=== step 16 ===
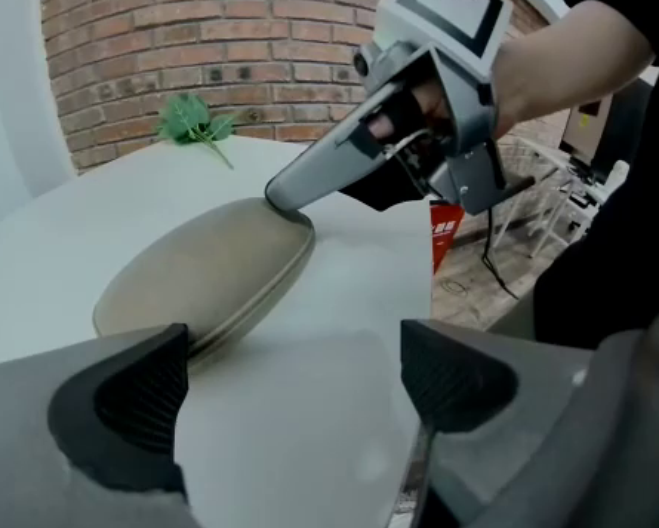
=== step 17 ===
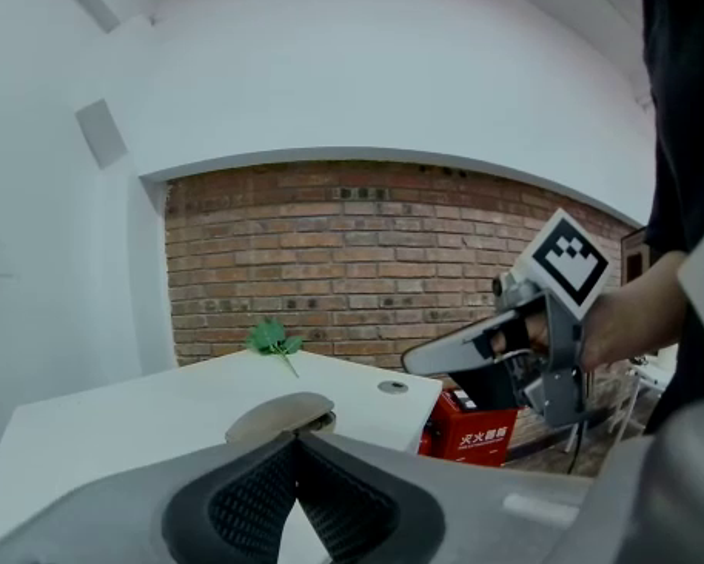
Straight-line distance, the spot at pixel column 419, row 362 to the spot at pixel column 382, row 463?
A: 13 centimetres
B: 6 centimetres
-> A
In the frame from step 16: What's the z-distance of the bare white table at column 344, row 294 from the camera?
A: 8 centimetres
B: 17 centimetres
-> B
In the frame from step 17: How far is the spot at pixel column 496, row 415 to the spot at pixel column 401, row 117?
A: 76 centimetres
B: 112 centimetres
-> B
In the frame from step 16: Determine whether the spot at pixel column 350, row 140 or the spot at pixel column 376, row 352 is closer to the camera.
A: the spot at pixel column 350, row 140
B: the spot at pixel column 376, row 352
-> A
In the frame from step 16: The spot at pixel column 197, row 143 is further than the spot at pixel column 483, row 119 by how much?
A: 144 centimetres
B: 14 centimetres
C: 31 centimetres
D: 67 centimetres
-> C
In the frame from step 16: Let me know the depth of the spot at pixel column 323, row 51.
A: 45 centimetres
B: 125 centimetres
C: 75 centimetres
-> A
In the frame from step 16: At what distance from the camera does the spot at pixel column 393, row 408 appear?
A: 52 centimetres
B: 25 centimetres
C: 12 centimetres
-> C
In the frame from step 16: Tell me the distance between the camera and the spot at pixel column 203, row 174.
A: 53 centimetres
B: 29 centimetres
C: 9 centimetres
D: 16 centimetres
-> B
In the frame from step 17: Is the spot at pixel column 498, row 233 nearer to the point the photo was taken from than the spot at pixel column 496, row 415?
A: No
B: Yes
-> A
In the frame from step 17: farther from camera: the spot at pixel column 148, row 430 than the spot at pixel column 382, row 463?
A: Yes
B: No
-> A
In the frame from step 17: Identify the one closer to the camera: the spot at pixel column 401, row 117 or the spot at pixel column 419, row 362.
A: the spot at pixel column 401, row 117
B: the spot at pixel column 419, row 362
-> B
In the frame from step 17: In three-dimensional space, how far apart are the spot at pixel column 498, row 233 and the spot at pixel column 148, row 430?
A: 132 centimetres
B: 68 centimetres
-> A
